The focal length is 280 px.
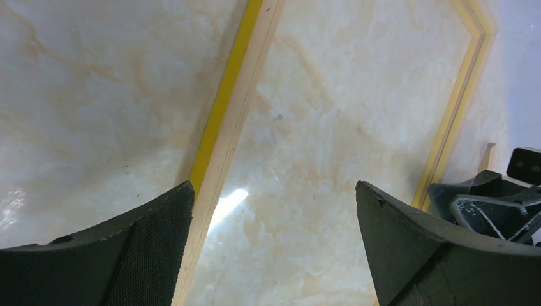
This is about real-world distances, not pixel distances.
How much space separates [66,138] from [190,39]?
8.6cm

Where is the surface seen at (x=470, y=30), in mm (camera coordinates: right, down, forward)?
(257, -160, 358)

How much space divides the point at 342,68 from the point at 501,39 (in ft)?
1.185

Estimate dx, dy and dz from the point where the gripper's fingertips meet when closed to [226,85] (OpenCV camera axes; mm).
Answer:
(-33, -64, 34)

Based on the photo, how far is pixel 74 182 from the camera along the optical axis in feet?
0.482

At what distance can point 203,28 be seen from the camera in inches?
6.57

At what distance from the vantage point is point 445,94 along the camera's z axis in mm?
361

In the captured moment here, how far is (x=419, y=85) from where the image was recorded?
320 mm

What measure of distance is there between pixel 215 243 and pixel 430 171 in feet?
1.034

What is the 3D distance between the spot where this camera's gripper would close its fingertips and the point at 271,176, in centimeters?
7.5

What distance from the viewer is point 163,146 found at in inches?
6.68

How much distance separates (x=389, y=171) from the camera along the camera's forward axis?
12.80 inches

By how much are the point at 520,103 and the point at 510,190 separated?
0.278 m

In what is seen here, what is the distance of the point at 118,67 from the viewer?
146mm

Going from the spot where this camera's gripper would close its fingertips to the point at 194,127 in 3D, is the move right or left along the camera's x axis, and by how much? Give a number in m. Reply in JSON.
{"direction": "left", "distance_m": 0.052}

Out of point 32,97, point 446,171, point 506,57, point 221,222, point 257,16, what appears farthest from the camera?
point 506,57

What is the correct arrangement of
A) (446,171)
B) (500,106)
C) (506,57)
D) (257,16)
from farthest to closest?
(500,106), (506,57), (446,171), (257,16)

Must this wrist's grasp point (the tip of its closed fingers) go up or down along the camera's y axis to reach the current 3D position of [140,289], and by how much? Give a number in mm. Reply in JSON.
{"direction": "down", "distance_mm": 26}

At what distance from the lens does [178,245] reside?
0.124 metres

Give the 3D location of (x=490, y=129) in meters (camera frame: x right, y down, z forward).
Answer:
(0.383, -0.043, 0.485)

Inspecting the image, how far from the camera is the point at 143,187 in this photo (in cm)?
16.9

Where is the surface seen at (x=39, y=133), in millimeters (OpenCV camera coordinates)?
(-116, -10, 134)

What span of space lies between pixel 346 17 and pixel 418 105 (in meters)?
0.160

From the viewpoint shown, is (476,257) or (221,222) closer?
(476,257)

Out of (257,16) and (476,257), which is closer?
(476,257)

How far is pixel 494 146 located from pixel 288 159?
0.481m

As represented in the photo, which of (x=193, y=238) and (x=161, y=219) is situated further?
(x=193, y=238)
